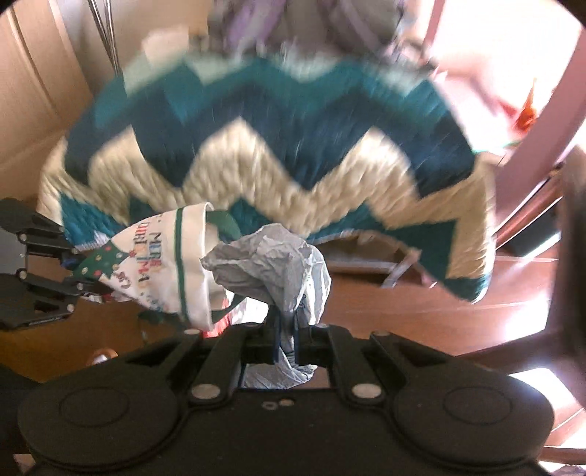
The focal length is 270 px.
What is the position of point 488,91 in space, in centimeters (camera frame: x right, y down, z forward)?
(55.3, -43.4, 50.1)

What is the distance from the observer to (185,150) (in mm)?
263

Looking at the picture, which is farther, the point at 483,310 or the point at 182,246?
the point at 483,310

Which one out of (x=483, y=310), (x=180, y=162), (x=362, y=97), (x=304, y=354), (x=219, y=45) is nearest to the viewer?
(x=304, y=354)

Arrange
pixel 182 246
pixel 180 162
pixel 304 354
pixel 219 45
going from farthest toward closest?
pixel 219 45 > pixel 180 162 > pixel 182 246 > pixel 304 354

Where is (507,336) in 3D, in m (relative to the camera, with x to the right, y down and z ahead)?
(0.588, 0.239, 0.523)

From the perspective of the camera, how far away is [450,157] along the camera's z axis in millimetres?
258

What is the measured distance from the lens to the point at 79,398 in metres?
0.041

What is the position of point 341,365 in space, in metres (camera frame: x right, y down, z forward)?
(0.014, 0.031, 0.067)

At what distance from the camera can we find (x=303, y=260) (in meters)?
0.121

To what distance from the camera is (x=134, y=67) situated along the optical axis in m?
0.384

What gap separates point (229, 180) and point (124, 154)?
138mm

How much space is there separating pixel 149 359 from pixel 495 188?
1.485ft

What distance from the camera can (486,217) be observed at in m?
0.283

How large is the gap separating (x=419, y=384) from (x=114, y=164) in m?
0.347

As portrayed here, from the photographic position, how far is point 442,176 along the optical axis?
0.264 metres

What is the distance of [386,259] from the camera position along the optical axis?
19.99 inches

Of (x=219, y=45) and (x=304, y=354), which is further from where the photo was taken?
(x=219, y=45)

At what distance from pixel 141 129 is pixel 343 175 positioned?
0.257 metres

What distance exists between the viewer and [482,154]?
26.2 cm

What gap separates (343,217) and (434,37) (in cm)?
53.4

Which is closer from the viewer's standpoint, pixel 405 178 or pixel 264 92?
pixel 405 178

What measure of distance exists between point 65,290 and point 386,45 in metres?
0.532
